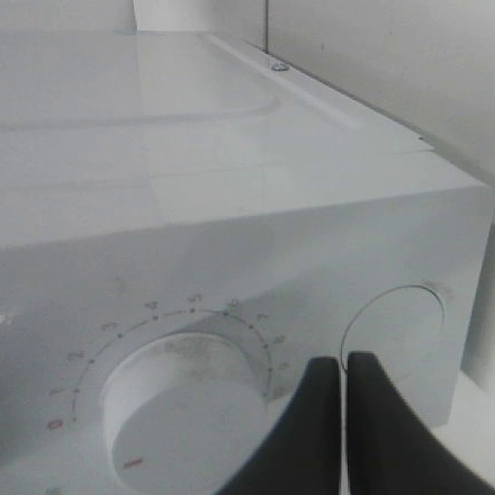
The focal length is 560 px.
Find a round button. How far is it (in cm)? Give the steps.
Pixel: (183, 404)
Endpoints: (104, 429), (262, 397)
Size in pixels = √((262 − 104)² + (429 − 397)²) = 161 px
Physical size ≈ 3.4 cm
Distance from the camera = focal length × physical size / size in pixels = 560 × 3.4 / 161 = 11.8 cm
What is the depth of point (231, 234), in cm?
12.6
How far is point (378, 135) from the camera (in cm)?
18.9
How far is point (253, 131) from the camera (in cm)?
18.0
